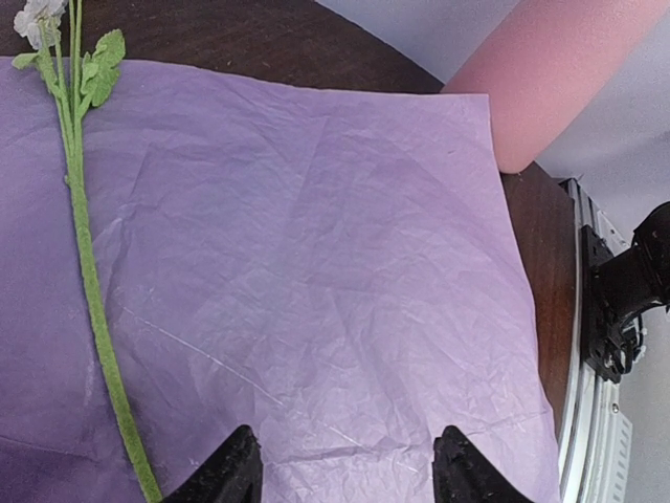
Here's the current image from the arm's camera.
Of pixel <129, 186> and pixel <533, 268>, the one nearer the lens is pixel <129, 186>.
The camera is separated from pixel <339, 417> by 6.2 inches.
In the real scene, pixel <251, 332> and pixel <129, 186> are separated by 4.2 inches, point to point.
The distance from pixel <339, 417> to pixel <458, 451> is 3.6 inches.
